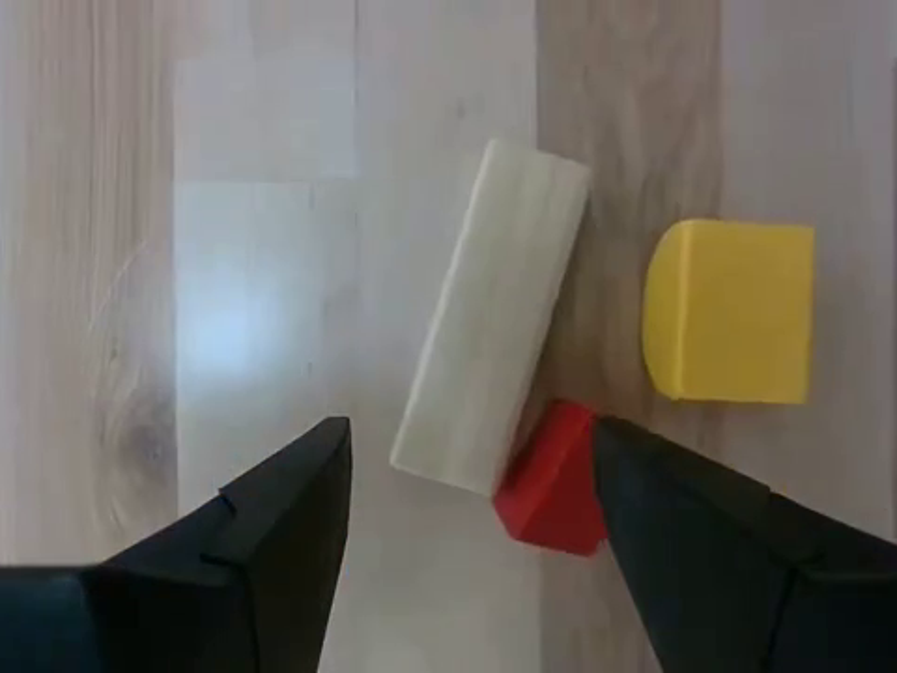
Question: Determine whether the gripper is lined up with the tan bar to a tolerance of 0.033m.
Answer: Yes.

Question: Determine whether the gripper is lined up with the yellow block seen at (x=731, y=313) to a tolerance of 0.03m.
Answer: No.

Question: Determine whether the gripper is lined up with the small red block seen at (x=548, y=481) to a tolerance of 0.01m.
Answer: No.

Question: The tan bar is how far from the camera (meters)?
Answer: 0.133

Question: Going 0.01m along the direction the fingers point: short of the yellow block seen at (x=731, y=313) still?
Answer: Yes.

Question: What's the depth to the small red block seen at (x=548, y=481) (meters)?
Answer: 0.127

